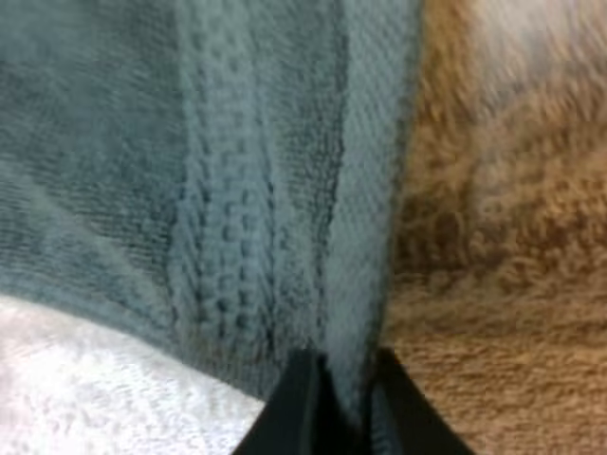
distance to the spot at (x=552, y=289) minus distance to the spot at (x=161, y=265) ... -1.0 in
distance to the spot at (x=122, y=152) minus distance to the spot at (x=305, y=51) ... 0.8 in
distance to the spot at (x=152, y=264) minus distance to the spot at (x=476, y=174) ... 1.0 in
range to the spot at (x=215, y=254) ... 5.3 in
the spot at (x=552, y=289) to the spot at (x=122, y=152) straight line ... 4.0 in
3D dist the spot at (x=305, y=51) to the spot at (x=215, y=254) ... 2.0 in
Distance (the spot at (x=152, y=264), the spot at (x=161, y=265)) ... 0.1 in
